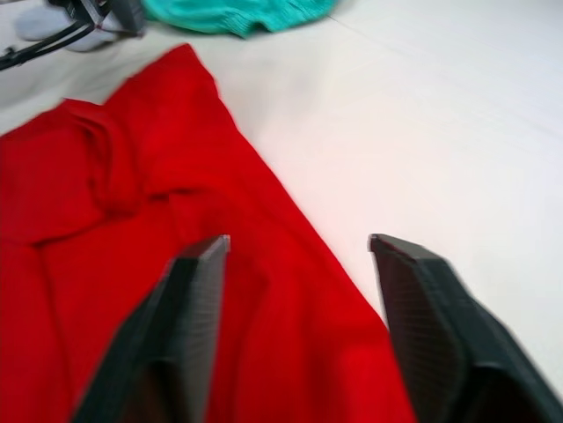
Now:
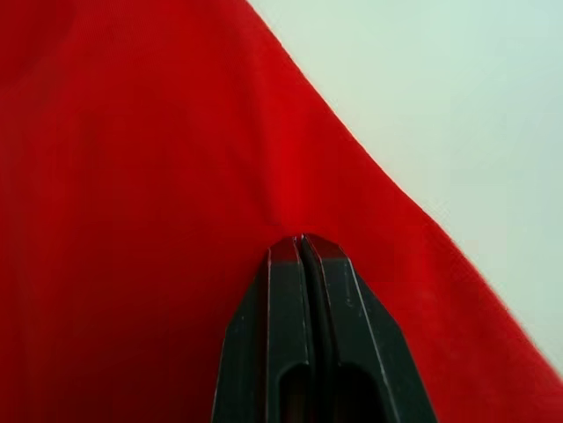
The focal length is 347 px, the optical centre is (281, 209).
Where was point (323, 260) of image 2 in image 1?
on the gripper
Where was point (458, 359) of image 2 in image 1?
out of view
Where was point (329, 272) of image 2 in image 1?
on the gripper
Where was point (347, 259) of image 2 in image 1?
on the gripper
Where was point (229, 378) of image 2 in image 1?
on the gripper
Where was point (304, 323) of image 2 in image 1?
on the gripper
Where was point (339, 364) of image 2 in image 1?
on the gripper
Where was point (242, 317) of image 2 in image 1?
on the gripper
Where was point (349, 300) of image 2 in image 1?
on the gripper
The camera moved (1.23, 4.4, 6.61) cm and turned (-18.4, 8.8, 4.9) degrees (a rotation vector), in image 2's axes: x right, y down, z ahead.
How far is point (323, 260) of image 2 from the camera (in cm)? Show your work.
Match in image 1: it moves with the camera, so can't triangulate
Depth by eye ≈ 7.2 cm
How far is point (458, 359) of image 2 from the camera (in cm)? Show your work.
Match in image 1: out of view, so can't triangulate
Depth by eye ≈ 8.4 cm
